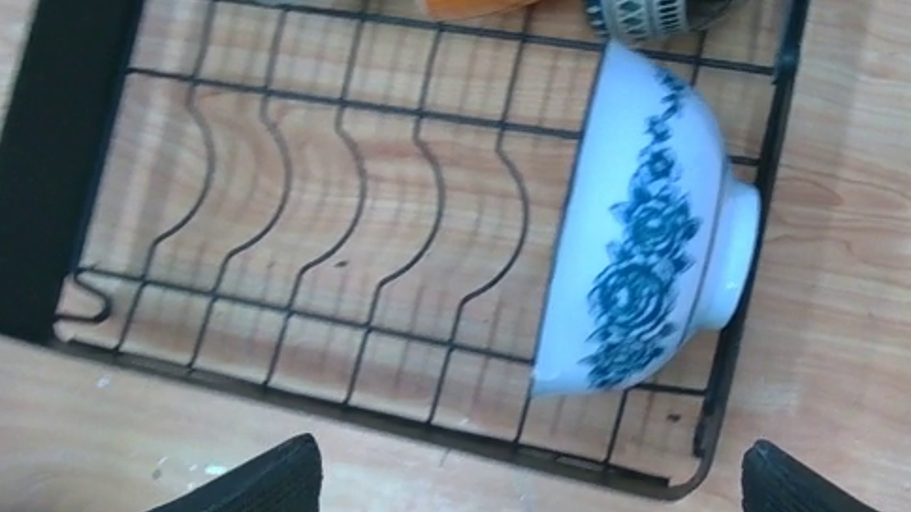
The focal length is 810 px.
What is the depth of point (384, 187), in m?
0.354
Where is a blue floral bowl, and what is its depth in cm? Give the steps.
Pixel: (659, 213)
Edges: (623, 387), (692, 90)
Size in pixels = √((692 − 623)² + (387 − 90)²) = 305 px
Physical size ≈ 9.0 cm
Depth = focal length × physical size ÷ size in pixels = 810 × 9.0 ÷ 305 = 23.9 cm
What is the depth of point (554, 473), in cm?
30.3
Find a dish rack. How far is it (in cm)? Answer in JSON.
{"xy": [277, 179], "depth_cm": 36.2}
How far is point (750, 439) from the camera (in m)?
0.320
